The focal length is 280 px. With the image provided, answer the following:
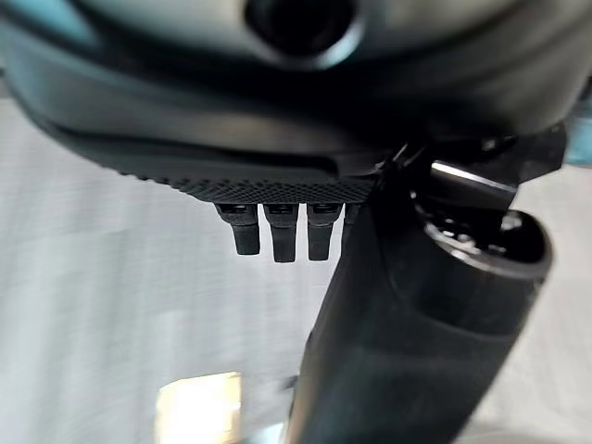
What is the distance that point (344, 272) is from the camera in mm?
71

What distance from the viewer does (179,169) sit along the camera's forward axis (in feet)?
0.216

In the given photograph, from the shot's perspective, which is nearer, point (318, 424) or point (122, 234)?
point (318, 424)

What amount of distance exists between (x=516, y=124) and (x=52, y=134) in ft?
0.300

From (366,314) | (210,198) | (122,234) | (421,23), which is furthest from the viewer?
(122,234)

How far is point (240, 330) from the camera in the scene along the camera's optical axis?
0.573 metres

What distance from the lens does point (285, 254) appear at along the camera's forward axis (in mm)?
165

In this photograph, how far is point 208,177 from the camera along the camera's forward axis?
0.237 feet

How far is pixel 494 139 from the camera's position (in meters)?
0.055

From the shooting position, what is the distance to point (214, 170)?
6.6cm

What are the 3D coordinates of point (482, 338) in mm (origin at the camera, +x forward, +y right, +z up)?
(52, 36, -23)

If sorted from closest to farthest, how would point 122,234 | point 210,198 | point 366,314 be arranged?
point 366,314 < point 210,198 < point 122,234

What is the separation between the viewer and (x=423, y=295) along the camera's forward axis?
0.172 feet

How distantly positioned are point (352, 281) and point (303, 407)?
0.052 meters

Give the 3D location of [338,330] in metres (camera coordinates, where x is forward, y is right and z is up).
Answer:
(0.071, 0.011, -0.028)

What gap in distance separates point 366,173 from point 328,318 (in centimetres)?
4.0

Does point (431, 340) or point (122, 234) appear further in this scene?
point (122, 234)

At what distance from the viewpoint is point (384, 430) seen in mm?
71

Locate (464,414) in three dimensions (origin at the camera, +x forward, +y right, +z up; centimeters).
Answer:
(6.5, 4.1, -4.7)

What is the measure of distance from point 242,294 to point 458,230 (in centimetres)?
58.4

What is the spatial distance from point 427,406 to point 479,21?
77mm
